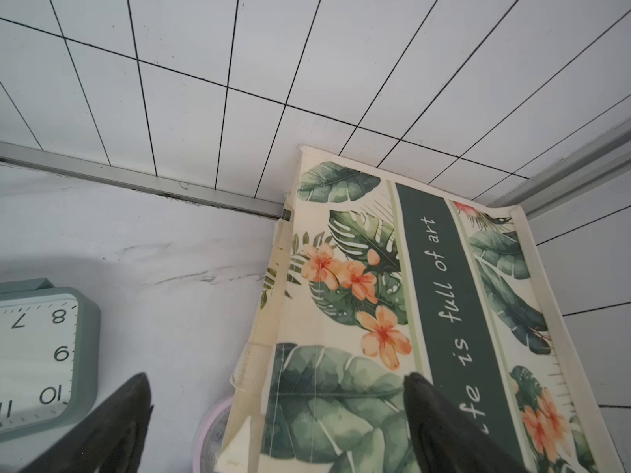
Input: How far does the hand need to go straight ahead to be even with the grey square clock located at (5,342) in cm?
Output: About 8.1 cm
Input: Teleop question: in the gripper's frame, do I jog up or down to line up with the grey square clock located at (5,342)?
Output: Down
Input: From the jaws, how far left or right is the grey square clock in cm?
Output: Left 20.7 cm
